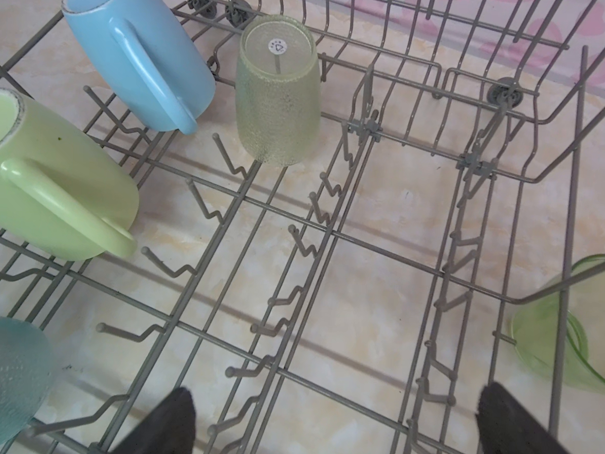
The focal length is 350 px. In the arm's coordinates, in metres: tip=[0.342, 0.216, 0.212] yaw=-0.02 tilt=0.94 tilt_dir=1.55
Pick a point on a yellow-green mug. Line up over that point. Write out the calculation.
Yellow-green mug: pixel (33, 173)
Where the gripper would land: (327, 401)
Offset right in the picture ~ -0.174 m
Offset up in the picture ~ 0.114 m
Picture right, in the arm's axes = (cos(yaw), sin(yaw)) = (cos(-0.02), sin(-0.02)) = (1.000, -0.020)
Picture up, in the arm's axes = (-sin(yaw), cos(yaw)) = (0.020, 1.000)
Move = offset right * picture right + offset up * picture up = -0.174 * (1.000, -0.020) + 0.114 * (0.020, 1.000) = (-0.172, 0.117) m
Goal = tip + move = (0.342, 0.216) + (-0.172, 0.117) = (0.170, 0.333) m
Length of the move = sqrt((-0.172)**2 + 0.117**2) = 0.208 m
Already lined up (within 0.02 m)? 0.208 >= 0.02, so no
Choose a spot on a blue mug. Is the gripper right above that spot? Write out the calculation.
Blue mug: pixel (135, 42)
Where the gripper would land: (327, 401)
Offset right in the picture ~ -0.141 m
Offset up in the picture ~ 0.220 m
Picture right, in the arm's axes = (cos(yaw), sin(yaw)) = (cos(-0.02), sin(-0.02)) = (1.000, -0.020)
Picture up, in the arm's axes = (-sin(yaw), cos(yaw)) = (0.020, 1.000)
Move = offset right * picture right + offset up * picture up = -0.141 * (1.000, -0.020) + 0.220 * (0.020, 1.000) = (-0.137, 0.223) m
Goal = tip + move = (0.342, 0.216) + (-0.137, 0.223) = (0.205, 0.439) m
Length of the move = sqrt((-0.137)**2 + 0.223**2) = 0.262 m
Lined up (within 0.02 m)? 0.262 >= 0.02, so no
